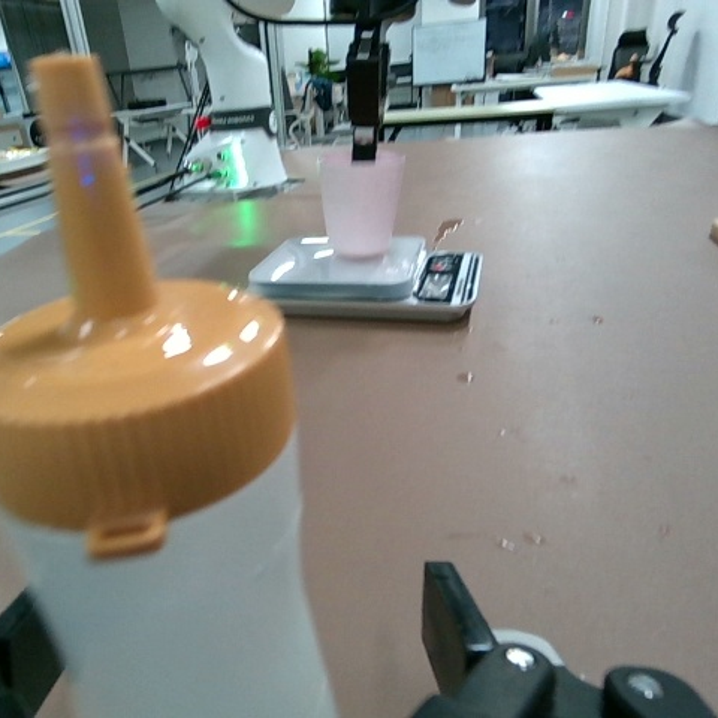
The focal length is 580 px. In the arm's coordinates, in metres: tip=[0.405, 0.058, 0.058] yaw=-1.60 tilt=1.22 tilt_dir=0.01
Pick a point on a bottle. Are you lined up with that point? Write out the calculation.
Bottle: at (129, 407)
Going straight down, the gripper lands at: (286, 716)
Gap right in the picture ≈ 0.000 m
Gap up in the picture ≈ -0.058 m (measured parallel to the ground, though from here the point appears above the landing spot)
Picture right, in the arm's axes = (cos(yaw), sin(yaw)) = (cos(-1.60), sin(-1.60)) = (-0.029, -1.000)
Picture up, in the arm's axes = (-sin(yaw), cos(yaw)) = (1.000, -0.029)
Move = gap right × picture right + gap up × picture up = 0.000 × (-0.029, -1.000) + (-0.058) × (1.000, -0.029) = (-0.058, 0.002) m
Goal = tip + move = (0.405, 0.058) + (-0.058, 0.002) = (0.347, 0.060) m
Distance to move = √((-0.058)² + 0.002²) = 0.058 m
Lined up (within 0.02 m)? 0.058 ≥ 0.02, so no
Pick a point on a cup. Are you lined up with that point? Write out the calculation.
Cup: at (358, 190)
Going straight down, the gripper lands at: (286, 716)
Gap right in the picture ≈ 0.072 m
Gap up in the picture ≈ 0.382 m
Picture right, in the arm's axes = (cos(yaw), sin(yaw)) = (cos(-1.60), sin(-1.60)) = (-0.029, -1.000)
Picture up, in the arm's axes = (-sin(yaw), cos(yaw)) = (1.000, -0.029)
Move = gap right × picture right + gap up × picture up = 0.072 × (-0.029, -1.000) + 0.382 × (1.000, -0.029) = (0.380, -0.083) m
Goal = tip + move = (0.405, 0.058) + (0.380, -0.083) = (0.785, -0.025) m
Distance to move = √(0.380² + (-0.083)²) = 0.389 m
Lined up (within 0.02 m)? 0.389 ≥ 0.02, so no
